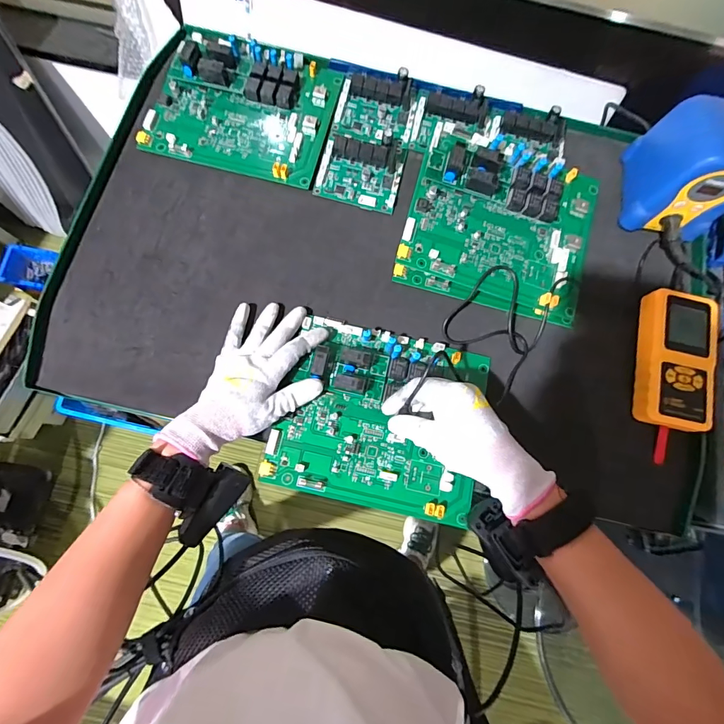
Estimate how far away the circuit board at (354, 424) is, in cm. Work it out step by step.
Opposite edges: (268, 438), (475, 485)
Real size ≈ 20.7 cm
Size in the image = sqrt((475 - 268)^2 + (485 - 438)^2) = 212 px
Focal length ≈ 390 px
Distance from the camera = focal length * real size / size in the image = 390 * 20.7 / 212 = 38.1 cm
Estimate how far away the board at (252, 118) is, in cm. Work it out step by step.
Opposite edges: (161, 87), (328, 129)
Real size ≈ 20.3 cm
Size in the image = sqrt((328 - 161)^2 + (129 - 87)^2) = 172 px
Distance from the camera = focal length * real size / size in the image = 390 * 20.3 / 172 = 46.0 cm
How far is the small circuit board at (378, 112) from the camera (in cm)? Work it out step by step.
Opposite edges: (338, 102), (414, 117)
Real size ≈ 9.4 cm
Size in the image = sqrt((414 - 338)^2 + (117 - 102)^2) = 77 px
Distance from the camera = focal length * real size / size in the image = 390 * 9.4 / 77 = 47.6 cm
